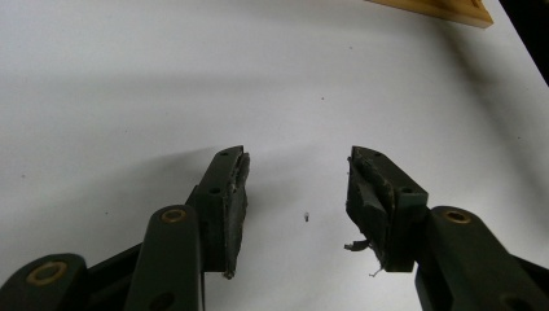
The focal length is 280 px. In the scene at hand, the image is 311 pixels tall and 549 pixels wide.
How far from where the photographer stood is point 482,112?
287 millimetres

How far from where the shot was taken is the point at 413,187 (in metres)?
0.074

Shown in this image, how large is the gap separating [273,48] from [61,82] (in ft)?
0.357

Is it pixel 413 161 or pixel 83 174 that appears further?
pixel 413 161

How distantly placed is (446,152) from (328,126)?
0.122m

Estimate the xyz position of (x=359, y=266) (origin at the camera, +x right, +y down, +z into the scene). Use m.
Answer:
(0.045, 0.058, 0.147)

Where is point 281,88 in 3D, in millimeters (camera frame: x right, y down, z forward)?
(4, -39, 162)

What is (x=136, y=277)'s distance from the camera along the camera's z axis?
52mm

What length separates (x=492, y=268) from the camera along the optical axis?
0.052 meters

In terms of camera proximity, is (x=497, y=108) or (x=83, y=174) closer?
(x=83, y=174)

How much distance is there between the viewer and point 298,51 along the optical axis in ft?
0.589

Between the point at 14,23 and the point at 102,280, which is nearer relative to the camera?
the point at 102,280

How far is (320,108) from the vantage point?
0.566 ft

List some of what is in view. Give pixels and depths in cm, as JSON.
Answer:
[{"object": "white counter", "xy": [194, 78], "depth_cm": 13.6}]

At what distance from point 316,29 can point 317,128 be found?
0.079 metres

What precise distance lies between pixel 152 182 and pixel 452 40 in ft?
1.135

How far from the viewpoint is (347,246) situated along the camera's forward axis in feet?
0.481

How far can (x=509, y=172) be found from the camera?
27.1 cm
